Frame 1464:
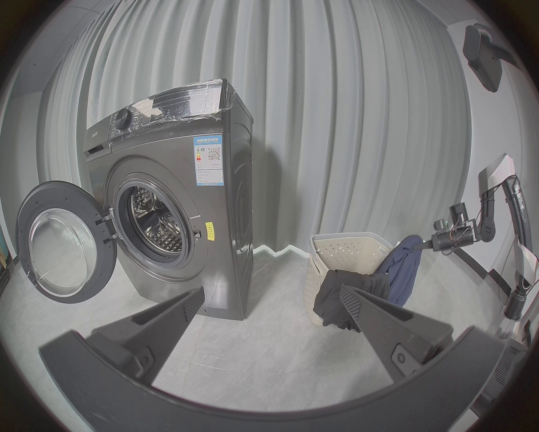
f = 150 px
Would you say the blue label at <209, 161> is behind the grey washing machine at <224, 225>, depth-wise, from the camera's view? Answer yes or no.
No.
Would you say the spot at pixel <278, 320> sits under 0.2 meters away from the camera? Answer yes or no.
No.
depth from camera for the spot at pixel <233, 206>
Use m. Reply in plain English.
Close to 0.368 meters.
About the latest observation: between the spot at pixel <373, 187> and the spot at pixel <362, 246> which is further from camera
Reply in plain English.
The spot at pixel <373, 187>, I'd say.
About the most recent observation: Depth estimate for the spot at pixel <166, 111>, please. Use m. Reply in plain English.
Somewhere near 0.238 meters.
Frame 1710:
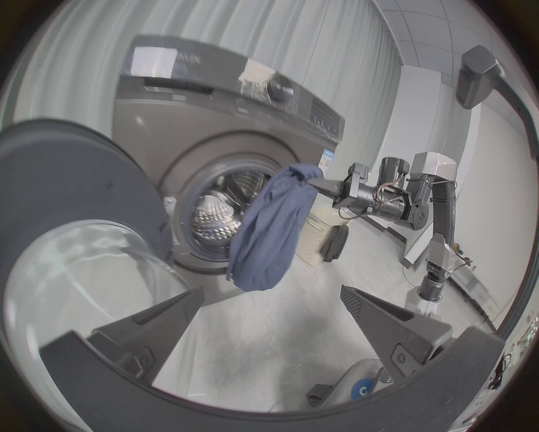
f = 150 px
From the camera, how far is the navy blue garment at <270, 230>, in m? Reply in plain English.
0.276 meters, roughly.
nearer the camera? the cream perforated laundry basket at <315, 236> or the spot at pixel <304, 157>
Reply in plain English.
The spot at pixel <304, 157>, it seems.
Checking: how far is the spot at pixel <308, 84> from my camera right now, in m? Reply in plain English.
I'd say 0.778 meters.
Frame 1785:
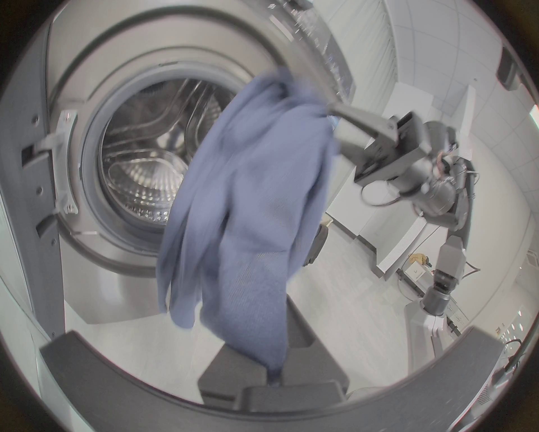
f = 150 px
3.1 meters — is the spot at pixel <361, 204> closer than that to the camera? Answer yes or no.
Yes.
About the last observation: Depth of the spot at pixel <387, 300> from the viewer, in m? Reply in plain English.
Roughly 1.081 meters.
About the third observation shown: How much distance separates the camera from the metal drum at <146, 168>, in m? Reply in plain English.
0.358 meters from the camera.
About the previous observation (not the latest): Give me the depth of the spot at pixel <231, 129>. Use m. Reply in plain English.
0.256 meters, roughly.
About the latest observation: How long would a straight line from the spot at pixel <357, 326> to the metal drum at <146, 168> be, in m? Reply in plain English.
Straight line: 1.276 meters.
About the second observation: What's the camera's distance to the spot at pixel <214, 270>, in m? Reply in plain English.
It's about 0.450 meters away.
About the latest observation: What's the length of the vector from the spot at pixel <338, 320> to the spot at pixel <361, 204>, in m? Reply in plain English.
Estimated: 2.011 meters.
